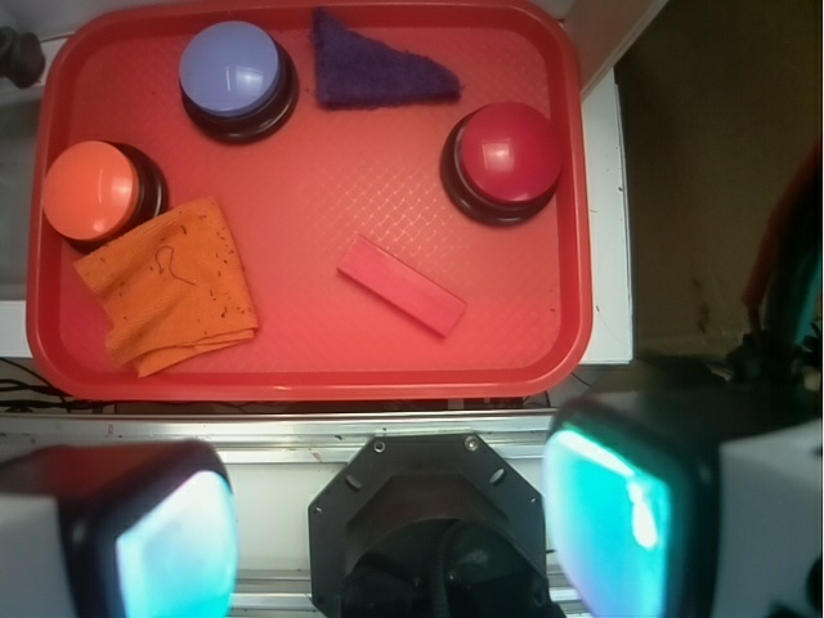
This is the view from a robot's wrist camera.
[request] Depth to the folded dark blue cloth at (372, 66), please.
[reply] about 29.3 centimeters
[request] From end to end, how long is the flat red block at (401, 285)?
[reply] about 9.0 centimeters
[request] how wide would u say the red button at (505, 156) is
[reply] about 7.3 centimeters
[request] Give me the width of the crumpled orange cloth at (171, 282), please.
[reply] about 9.7 centimeters
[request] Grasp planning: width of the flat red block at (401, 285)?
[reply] about 2.8 centimeters
